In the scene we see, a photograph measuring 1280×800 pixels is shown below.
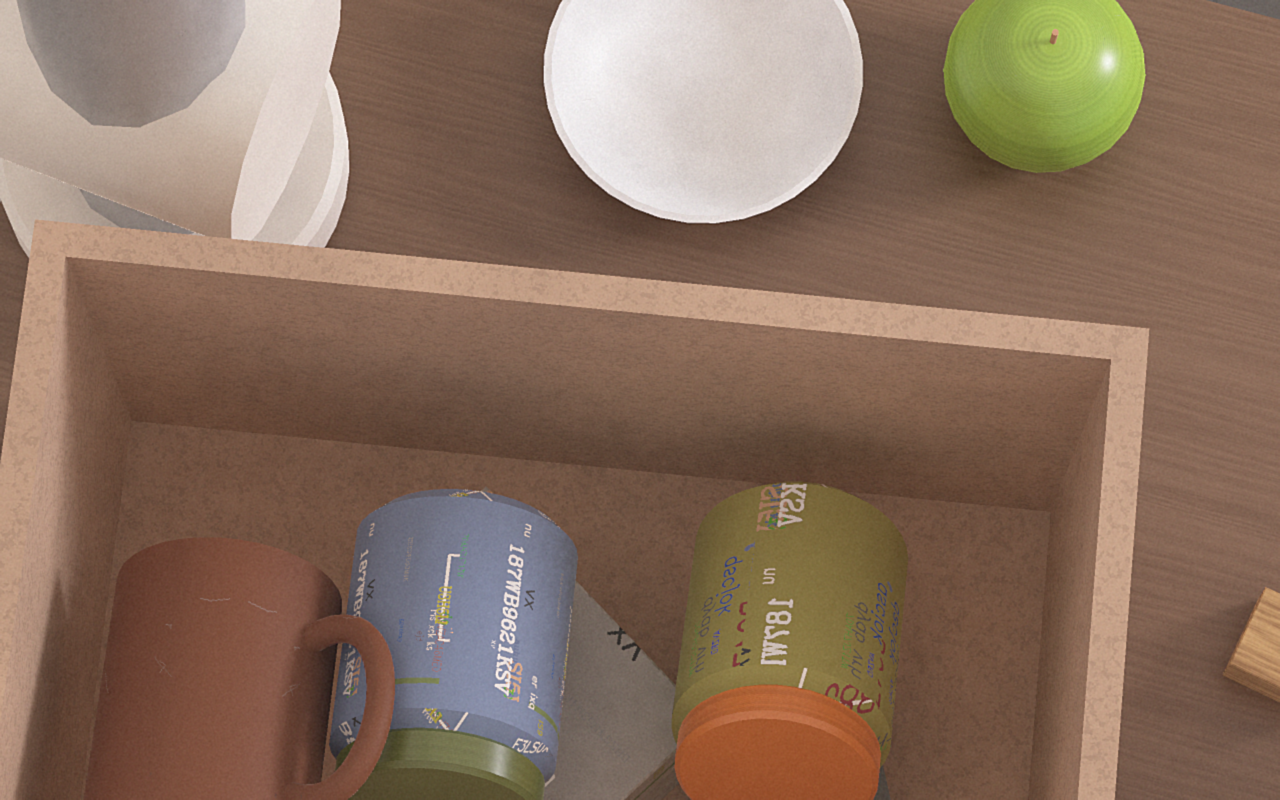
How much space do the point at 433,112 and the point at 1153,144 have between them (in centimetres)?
28.4

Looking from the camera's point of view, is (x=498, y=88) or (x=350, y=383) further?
(x=498, y=88)

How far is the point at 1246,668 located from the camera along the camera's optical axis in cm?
168.9

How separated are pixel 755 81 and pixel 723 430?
0.177 m

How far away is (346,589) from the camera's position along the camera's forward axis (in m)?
1.714

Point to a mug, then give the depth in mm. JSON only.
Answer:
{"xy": [230, 678], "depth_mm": 1529}

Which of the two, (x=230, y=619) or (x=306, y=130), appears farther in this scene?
(x=306, y=130)

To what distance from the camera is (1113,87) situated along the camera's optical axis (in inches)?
67.19

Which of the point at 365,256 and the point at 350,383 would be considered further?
the point at 350,383

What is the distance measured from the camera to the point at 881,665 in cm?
158.0

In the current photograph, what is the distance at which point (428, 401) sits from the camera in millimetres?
1658

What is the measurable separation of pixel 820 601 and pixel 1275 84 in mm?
334

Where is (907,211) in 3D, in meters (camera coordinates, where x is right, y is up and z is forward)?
(0.105, 0.074, 1.758)

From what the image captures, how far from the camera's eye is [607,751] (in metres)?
1.620

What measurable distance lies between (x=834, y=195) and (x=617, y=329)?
24.2 centimetres

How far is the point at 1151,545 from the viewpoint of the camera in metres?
1.723

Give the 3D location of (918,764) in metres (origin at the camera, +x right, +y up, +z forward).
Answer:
(0.105, -0.138, 1.697)

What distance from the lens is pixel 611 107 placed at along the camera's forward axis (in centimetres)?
176.2
